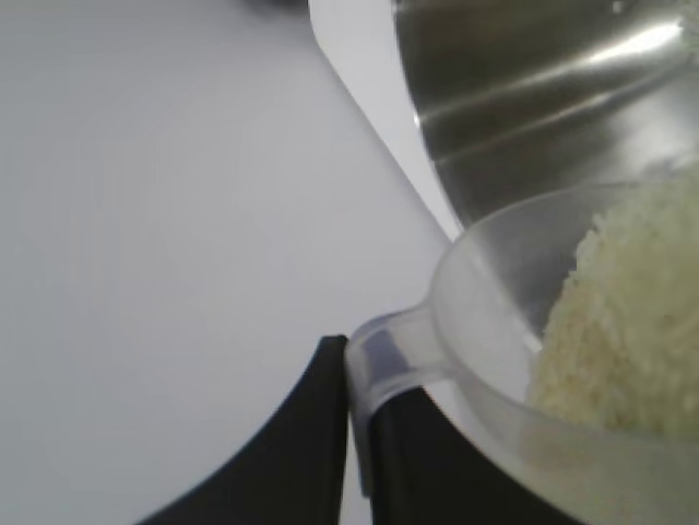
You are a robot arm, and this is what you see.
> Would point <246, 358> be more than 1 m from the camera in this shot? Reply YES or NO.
NO
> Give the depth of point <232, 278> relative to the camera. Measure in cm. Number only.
51.6
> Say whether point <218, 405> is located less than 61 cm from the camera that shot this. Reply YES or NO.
YES
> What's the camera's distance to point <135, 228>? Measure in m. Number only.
0.527
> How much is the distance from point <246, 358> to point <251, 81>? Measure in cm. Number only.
35.1
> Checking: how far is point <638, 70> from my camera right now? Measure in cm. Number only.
21.3
